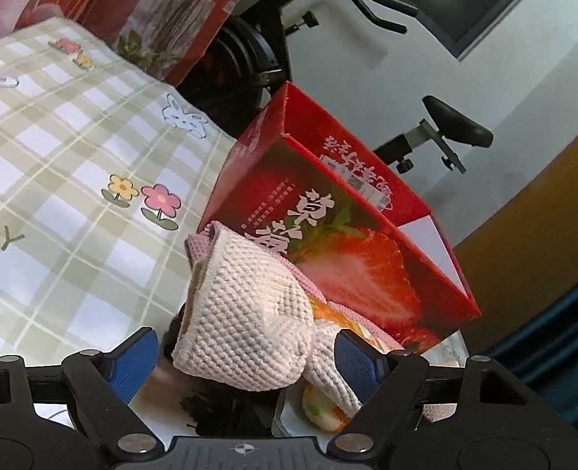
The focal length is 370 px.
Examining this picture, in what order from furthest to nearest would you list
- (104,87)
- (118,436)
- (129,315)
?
(104,87) > (129,315) > (118,436)

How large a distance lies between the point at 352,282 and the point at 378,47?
45.95 inches

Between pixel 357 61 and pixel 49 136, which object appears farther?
pixel 357 61

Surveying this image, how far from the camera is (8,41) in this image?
31.1 centimetres

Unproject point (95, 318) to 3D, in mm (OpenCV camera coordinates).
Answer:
(-125, 54, 212)

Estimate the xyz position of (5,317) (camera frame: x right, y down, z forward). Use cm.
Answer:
(-16.5, 4.8, 16.5)

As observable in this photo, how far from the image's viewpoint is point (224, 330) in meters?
0.163

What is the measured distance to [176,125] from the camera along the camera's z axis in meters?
0.453

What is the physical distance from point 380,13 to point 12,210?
135.6cm

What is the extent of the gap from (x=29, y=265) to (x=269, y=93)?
102.9 cm

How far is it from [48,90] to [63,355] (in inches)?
11.56

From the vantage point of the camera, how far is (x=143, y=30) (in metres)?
0.668

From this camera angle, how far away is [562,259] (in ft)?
2.489

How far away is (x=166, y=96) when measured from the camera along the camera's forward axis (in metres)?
0.492

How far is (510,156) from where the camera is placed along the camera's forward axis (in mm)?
1019

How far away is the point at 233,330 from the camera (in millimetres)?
164

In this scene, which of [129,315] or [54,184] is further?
[54,184]
